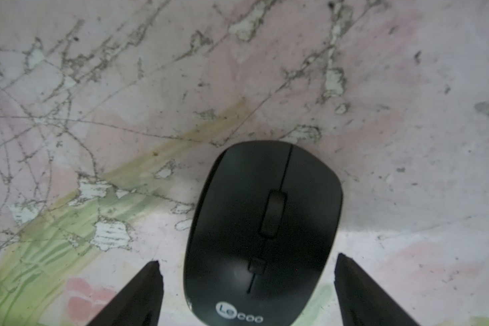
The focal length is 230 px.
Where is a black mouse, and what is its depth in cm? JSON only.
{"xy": [269, 205], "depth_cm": 8.3}
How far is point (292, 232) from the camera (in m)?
0.08
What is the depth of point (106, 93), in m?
0.10
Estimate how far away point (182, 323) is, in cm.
15.5
